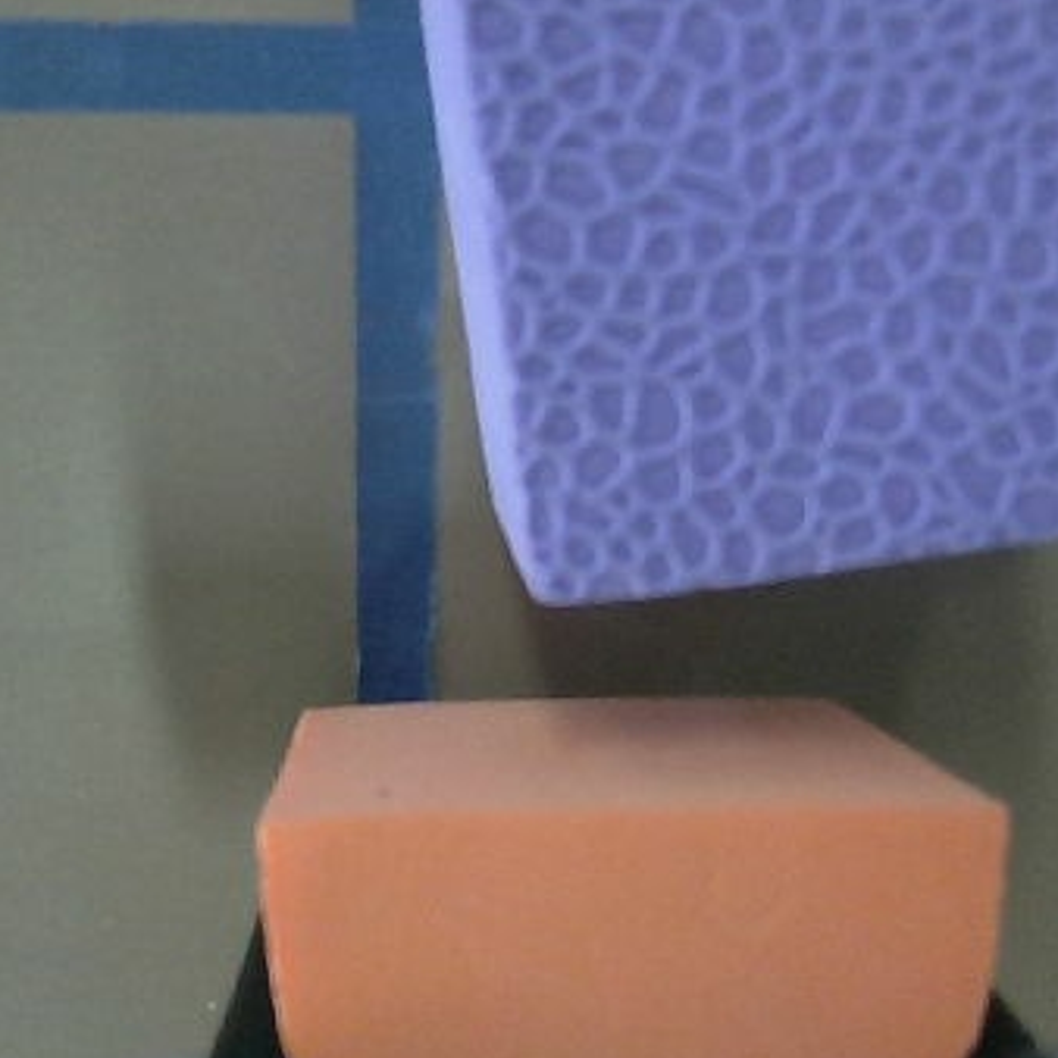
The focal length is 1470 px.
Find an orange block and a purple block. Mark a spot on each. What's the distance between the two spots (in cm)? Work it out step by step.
Orange block: at (633, 968), depth ≈ 11.7 cm
Purple block: at (840, 176), depth ≈ 10.9 cm
Difference in the image plane ≈ 6.3 cm
Depth difference = 11.7 - 10.9 = 0.8 cm
Distance = sqrt(difference in the image plane^2 + depth difference^2) = sqrt(6.3^2 + 0.8^2) = 6.4 cm
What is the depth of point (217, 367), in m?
0.175
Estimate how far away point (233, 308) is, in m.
0.173
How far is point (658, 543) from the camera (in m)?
0.115
